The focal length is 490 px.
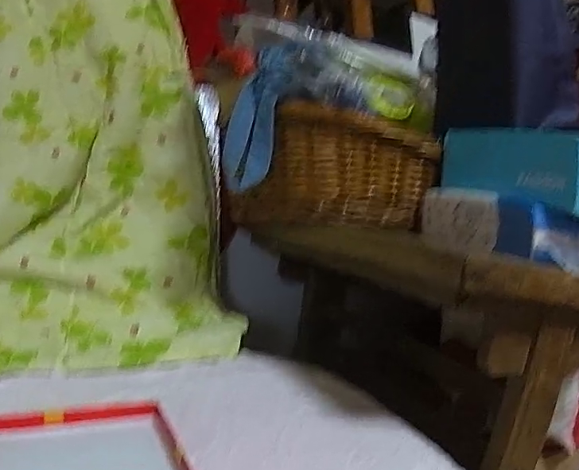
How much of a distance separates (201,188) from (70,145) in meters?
0.321

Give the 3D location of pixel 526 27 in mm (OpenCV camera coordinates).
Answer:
(397, -360, 688)

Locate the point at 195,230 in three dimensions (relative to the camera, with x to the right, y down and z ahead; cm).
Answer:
(-21.7, -1.3, 112.5)

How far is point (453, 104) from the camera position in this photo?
2.794ft

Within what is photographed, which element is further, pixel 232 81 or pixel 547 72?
pixel 232 81

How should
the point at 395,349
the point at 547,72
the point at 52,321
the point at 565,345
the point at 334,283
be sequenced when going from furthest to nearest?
the point at 334,283, the point at 395,349, the point at 52,321, the point at 547,72, the point at 565,345

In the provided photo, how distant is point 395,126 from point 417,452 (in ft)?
1.771

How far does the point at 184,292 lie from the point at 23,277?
36.1 centimetres

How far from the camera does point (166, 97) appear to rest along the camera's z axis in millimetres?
1113

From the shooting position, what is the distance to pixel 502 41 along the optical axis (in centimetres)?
71.5

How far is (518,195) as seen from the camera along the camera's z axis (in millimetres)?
684

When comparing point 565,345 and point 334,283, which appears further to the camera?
point 334,283

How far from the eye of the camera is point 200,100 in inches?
45.03

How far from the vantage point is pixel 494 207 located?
0.700 m

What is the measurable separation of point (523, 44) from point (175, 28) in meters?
0.803

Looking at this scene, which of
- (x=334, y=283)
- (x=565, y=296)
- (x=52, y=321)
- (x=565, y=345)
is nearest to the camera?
(x=565, y=296)

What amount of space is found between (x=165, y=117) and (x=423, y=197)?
0.613m

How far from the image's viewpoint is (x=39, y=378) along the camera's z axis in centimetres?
72.5

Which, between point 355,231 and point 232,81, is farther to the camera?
point 232,81

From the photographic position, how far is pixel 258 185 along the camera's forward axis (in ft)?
2.973

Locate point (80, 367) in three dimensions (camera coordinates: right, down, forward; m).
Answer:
(-0.364, 0.225, 0.774)

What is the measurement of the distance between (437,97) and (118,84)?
2.259 feet

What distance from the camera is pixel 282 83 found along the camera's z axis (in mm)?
848
